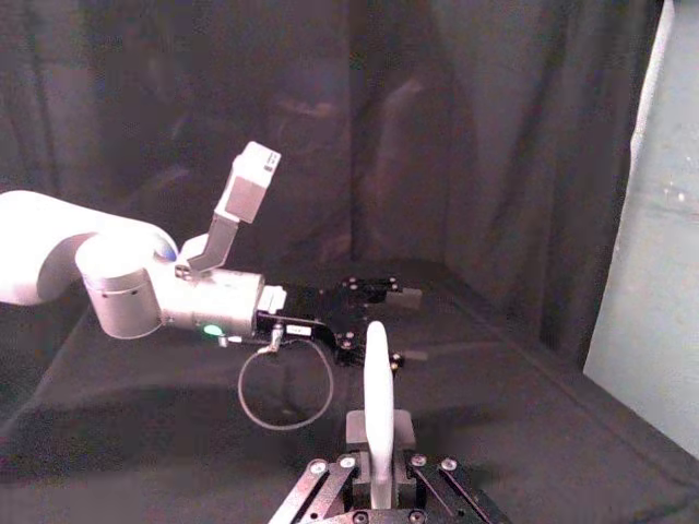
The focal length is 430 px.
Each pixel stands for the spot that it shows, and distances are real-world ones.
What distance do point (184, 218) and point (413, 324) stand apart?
1.512 feet

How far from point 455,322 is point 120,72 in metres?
0.655

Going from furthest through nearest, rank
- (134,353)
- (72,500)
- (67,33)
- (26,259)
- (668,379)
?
1. (668,379)
2. (67,33)
3. (134,353)
4. (26,259)
5. (72,500)

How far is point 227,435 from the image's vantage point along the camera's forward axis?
0.400 m

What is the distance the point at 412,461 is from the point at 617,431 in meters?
0.391

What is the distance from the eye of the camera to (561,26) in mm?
710

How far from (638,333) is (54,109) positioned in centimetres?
106.9

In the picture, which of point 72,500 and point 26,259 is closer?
point 72,500

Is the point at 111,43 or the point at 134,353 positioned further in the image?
the point at 111,43

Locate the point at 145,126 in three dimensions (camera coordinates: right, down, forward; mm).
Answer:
(-340, -230, 717)

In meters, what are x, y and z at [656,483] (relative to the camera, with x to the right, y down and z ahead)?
(0.262, 0.187, 0.362)

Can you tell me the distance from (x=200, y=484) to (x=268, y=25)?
654mm

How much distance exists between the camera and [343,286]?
416 millimetres

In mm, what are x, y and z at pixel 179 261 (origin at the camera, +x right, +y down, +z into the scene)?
(-140, -1, 356)

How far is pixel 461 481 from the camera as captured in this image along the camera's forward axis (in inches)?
4.74

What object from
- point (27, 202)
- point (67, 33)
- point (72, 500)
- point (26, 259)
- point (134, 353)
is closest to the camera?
point (72, 500)

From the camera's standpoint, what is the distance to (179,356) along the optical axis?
1.690 feet

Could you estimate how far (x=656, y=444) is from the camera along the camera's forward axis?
402mm

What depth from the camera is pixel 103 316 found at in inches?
14.79

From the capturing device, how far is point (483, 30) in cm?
71.6

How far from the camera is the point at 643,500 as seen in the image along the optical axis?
34.6 cm

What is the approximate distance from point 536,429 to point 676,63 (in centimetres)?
64.2
